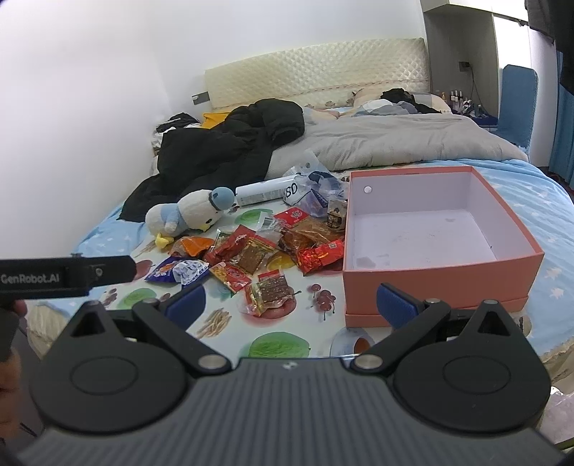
- Of the two, the spot at x=133, y=47 and the spot at x=368, y=105, which one is farther back?
= spot at x=133, y=47
- How far away does the spot at x=81, y=316 sit from the point where this was shot? Use centimetres. Leave out the unit.
= 6
- Let me know the depth of the spot at x=358, y=177. Use centimetres. Leave out the unit.
= 60
